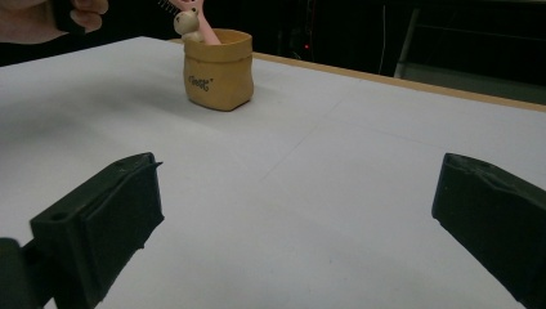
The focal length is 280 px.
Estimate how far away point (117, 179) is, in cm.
6.8
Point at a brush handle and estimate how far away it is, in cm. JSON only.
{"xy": [205, 28], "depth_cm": 31.0}
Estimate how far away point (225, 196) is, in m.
0.21
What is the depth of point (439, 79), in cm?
150.1
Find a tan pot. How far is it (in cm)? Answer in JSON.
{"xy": [219, 83], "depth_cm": 30.7}
